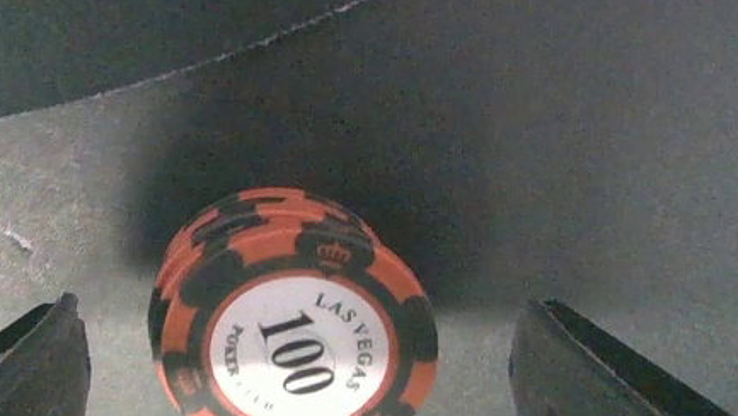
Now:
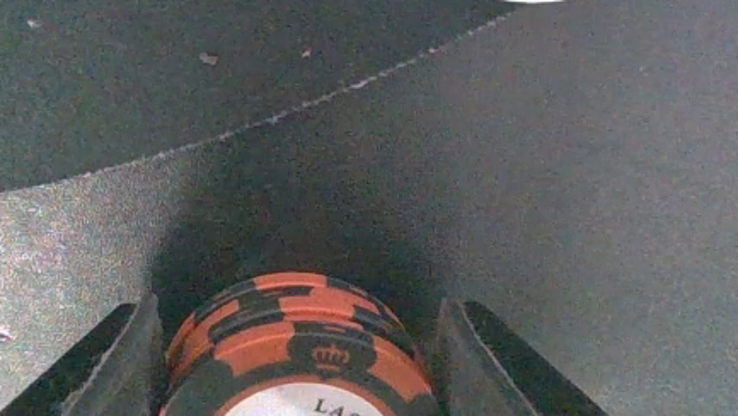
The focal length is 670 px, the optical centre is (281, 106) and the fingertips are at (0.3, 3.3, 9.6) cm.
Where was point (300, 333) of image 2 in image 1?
[307, 230]
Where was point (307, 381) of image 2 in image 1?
[310, 275]
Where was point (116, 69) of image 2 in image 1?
out of view
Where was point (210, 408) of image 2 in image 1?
[221, 293]
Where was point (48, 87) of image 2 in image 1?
[62, 14]
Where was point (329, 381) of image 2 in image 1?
[330, 277]
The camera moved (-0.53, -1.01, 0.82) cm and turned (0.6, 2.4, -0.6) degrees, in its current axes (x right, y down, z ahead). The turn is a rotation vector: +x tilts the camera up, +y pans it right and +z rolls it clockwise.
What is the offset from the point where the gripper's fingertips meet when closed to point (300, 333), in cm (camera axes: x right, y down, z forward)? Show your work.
In image 1: (307, 230)
Lens distortion: small
Corrected for the turn = (307, 230) rotated by (-0.6, -2.4, 0.6) degrees = (278, 237)
Disparity in y = 237 − 333 = -96 px
Pixels from centre = 237 − 106 = 131 px
Depth = (focal length × move down − pixels from centre × move ahead) / disparity = (670 × (-1.01) − 131 × 0.82) / (-96) = (-676.7 − 107.42) / (-96) = -784.12 / (-96) = 8.2 cm
Right of the camera = (x − centre x) × depth / focal length = (300 − 281) × 8.2 / 670 = 0.2 cm
Down from the camera = (y − centre y) × depth / focal length = (333 − 106) × 8.2 / 670 = 2.8 cm
Offset = (right, down, depth) − fingertips = (0.2, 2.8, 8.2) − (0.3, 3.3, 9.6) = (-0.1, -0.5, -1.4) cm
If I closed now, would that point be between the fingertips? maybe
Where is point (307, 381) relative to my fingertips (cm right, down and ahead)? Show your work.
In image 1: (310, 275)
Lens distortion: small
Corrected for the turn = (310, 275) rotated by (-0.6, -2.4, 0.6) degrees = (280, 282)
Disparity in y = 282 − 381 = -99 px
Pixels from centre = 282 − 106 = 176 px
Depth = (focal length × move down − pixels from centre × move ahead) / disparity = (670 × (-1.01) − 176 × 0.82) / (-99) = (-676.7 − 144.32) / (-99) = -821.02 / (-99) = 8.3 cm
Right of the camera = (x − centre x) × depth / focal length = (307 − 281) × 8.3 / 670 = 0.3 cm
Down from the camera = (y − centre y) × depth / focal length = (381 − 106) × 8.3 / 670 = 3.4 cm
Offset = (right, down, depth) − fingertips = (0.3, 3.4, 8.3) − (0.3, 3.3, 9.6) = (0.0, 0.1, -1.3) cm
If I closed now, would that point be between the fingertips? yes
